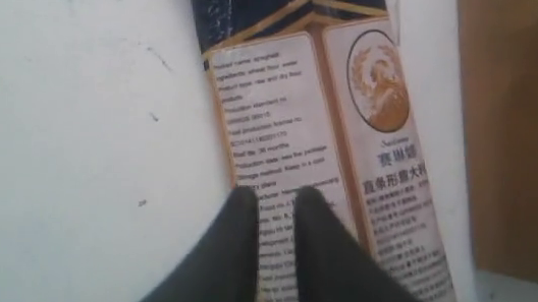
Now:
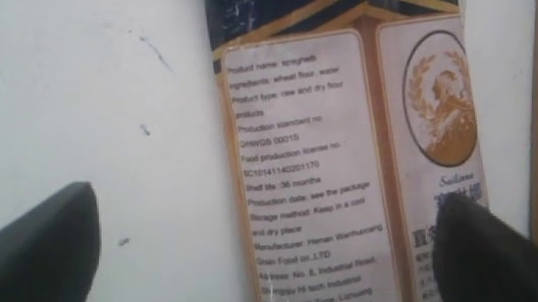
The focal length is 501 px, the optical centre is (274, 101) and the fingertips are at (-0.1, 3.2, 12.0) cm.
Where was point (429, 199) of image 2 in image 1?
[373, 157]
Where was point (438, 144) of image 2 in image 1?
[378, 115]
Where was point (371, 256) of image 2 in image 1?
[331, 202]
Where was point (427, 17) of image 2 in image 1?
[362, 20]
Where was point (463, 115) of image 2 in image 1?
[395, 92]
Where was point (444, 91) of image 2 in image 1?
[379, 74]
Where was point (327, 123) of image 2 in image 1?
[291, 102]
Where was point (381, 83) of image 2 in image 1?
[330, 71]
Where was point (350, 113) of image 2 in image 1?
[308, 94]
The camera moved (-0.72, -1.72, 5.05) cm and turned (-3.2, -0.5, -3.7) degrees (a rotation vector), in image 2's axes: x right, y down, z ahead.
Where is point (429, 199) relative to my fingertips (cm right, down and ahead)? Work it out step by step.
Same point in image 1: (373, 157)
Lens distortion: small
Without the rotation = (373, 157) rotated by (3.2, 0.5, 3.7) degrees = (374, 135)
Parallax in y = 135 - 199 = -64 px
Pixels from centre = 135 - 101 = 34 px
Depth = (focal length × move down - pixels from centre × move ahead) / parallax = (501 × (-1.72) - 34 × 5.05) / (-64) = (-861.72 - 171.7) / (-64) = -1033.42 / (-64) = 16.1 cm
Right of the camera = (x - centre x) × depth / focal length = (429 - 274) × 16.1 / 501 = 5.0 cm
Down from the camera = (y - centre y) × depth / focal length = (199 - 101) × 16.1 / 501 = 3.1 cm
From the fingertips = (right, down, depth) - fingertips = (5.0, 3.1, 16.1) - (-0.1, 3.2, 12.0) = (5.1, -0.1, 4.1) cm
Is that point where the fingertips would close? no
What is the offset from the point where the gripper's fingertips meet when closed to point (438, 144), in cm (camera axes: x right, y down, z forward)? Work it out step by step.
Same point in image 1: (378, 115)
Lens distortion: small
Without the rotation = (378, 115) rotated by (3.2, 0.5, 3.7) degrees = (382, 94)
Parallax in x = 382 - 438 = -56 px
Pixels from centre = 382 - 274 = 108 px
Depth = (focal length × move right - pixels from centre × move ahead) / parallax = (501 × (-0.72) - 108 × 5.05) / (-56) = (-360.72 - 545.4) / (-56) = -906.12 / (-56) = 16.2 cm
Right of the camera = (x - centre x) × depth / focal length = (438 - 274) × 16.2 / 501 = 5.3 cm
Down from the camera = (y - centre y) × depth / focal length = (144 - 101) × 16.2 / 501 = 1.4 cm
From the fingertips = (right, down, depth) - fingertips = (5.3, 1.4, 16.2) - (-0.1, 3.2, 12.0) = (5.4, -1.8, 4.2) cm
Is that point where the fingertips would close? no
